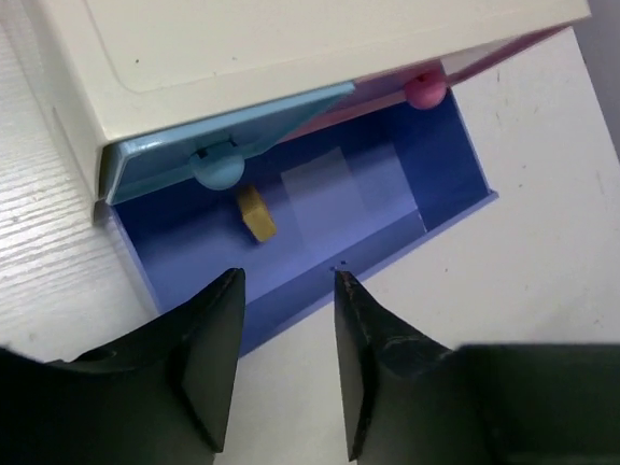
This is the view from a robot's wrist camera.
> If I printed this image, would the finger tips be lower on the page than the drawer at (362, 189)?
yes
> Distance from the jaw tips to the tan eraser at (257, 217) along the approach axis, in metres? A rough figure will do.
about 0.08 m
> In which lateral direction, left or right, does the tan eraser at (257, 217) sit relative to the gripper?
left
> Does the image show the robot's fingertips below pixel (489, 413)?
no
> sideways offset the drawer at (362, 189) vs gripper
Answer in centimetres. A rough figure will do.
right 5 cm
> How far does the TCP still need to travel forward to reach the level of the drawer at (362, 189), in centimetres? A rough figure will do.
about 15 cm
